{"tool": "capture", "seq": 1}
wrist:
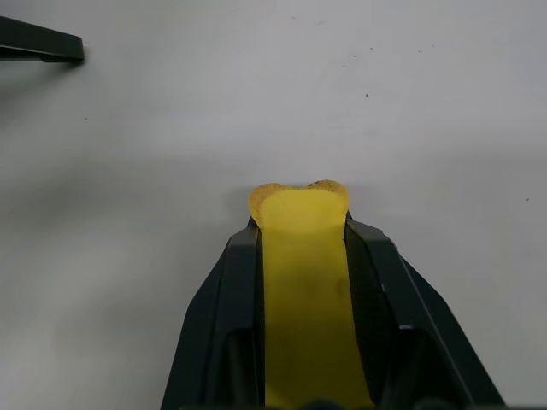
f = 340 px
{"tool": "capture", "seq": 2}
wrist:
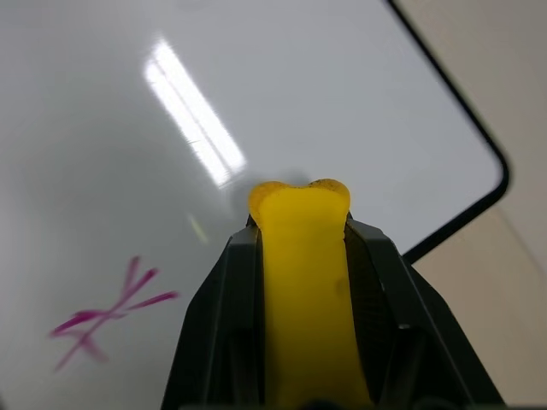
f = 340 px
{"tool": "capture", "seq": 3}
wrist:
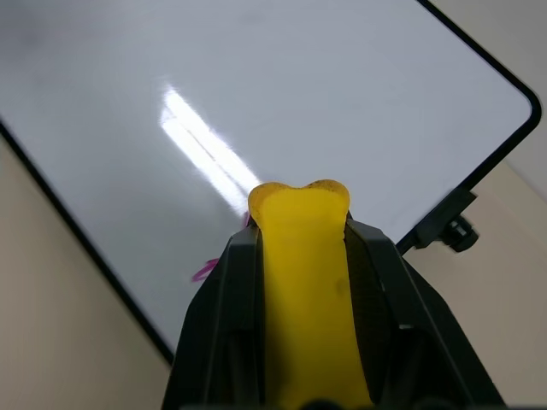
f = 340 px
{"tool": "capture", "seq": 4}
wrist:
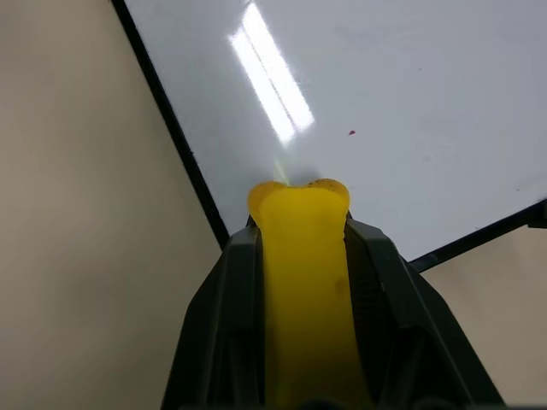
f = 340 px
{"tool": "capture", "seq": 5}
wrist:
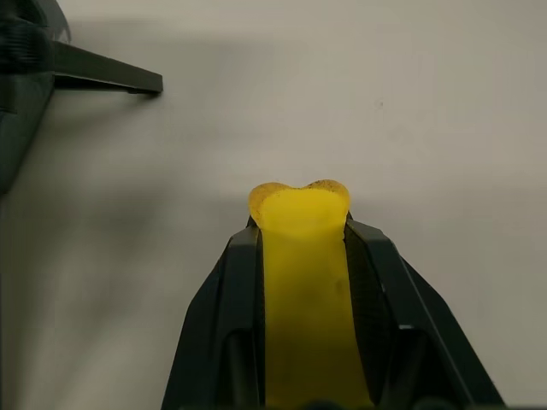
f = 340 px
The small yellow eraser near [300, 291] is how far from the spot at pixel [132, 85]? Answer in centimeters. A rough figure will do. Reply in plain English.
The distance is about 11 cm.
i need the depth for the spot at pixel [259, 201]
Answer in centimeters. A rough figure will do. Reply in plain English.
Looks like 10 cm.
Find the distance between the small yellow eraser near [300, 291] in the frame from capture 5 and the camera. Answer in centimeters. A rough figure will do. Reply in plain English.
Maybe 9 cm.
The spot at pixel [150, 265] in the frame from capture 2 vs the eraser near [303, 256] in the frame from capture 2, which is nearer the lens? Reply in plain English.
the eraser near [303, 256] in the frame from capture 2
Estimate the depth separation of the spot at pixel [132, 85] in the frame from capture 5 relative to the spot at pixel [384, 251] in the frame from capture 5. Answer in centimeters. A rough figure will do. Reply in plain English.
The spot at pixel [132, 85] in the frame from capture 5 is farther by 6 cm.
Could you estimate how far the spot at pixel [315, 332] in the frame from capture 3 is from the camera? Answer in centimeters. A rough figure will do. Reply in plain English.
Depth: 8 cm.
